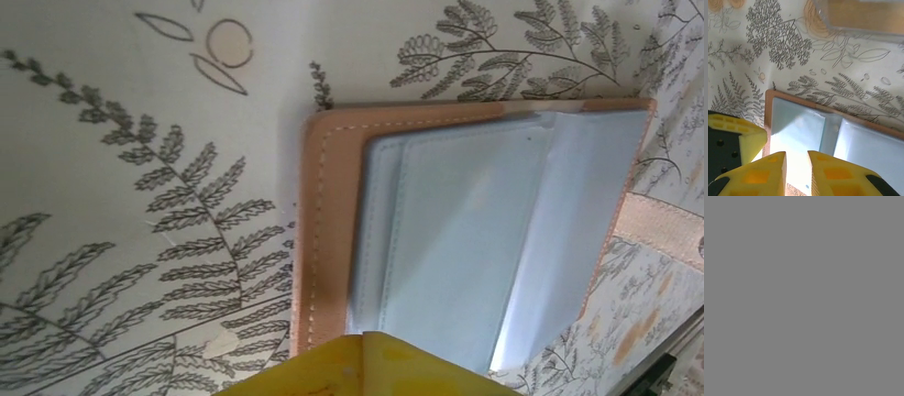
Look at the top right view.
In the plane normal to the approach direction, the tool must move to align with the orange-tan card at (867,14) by 49 millimetres right and 78 millimetres up.
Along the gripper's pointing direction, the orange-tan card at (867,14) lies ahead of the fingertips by 52 millimetres.
